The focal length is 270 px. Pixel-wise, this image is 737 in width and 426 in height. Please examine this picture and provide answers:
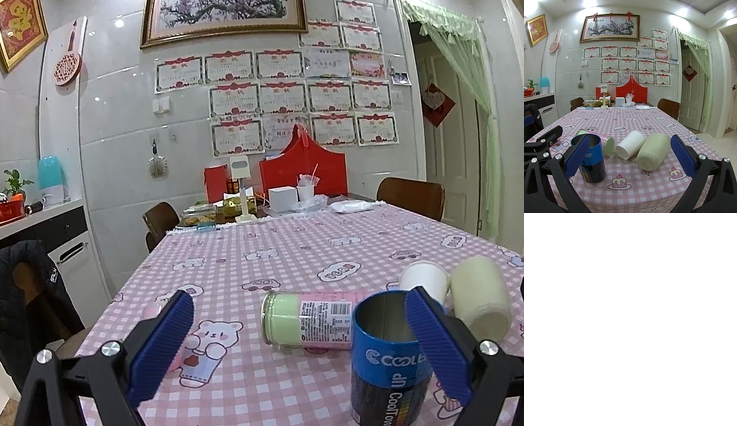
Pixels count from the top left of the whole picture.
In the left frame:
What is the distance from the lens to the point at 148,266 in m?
0.623

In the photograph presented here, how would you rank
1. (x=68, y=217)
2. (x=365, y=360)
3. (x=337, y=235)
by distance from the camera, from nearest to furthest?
1. (x=365, y=360)
2. (x=337, y=235)
3. (x=68, y=217)

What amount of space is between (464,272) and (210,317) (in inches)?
14.50

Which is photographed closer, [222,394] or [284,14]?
[222,394]

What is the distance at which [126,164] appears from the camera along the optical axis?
4.543 ft

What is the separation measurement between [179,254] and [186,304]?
63.7 cm

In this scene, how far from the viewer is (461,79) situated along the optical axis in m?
1.422

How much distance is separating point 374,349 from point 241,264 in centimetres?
46.7

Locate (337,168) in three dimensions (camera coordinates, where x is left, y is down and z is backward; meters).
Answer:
(-0.371, -0.219, -1.287)

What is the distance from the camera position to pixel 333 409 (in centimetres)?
19.6

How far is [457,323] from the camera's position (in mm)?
70

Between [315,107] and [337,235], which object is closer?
[337,235]

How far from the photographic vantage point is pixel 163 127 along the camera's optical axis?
1.370 meters

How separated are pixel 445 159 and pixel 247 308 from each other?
2.440 m

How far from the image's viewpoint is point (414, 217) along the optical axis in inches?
29.73

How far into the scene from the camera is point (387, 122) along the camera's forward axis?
4.819ft

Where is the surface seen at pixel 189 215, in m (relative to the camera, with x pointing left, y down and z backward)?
(0.288, 0.007, -1.045)
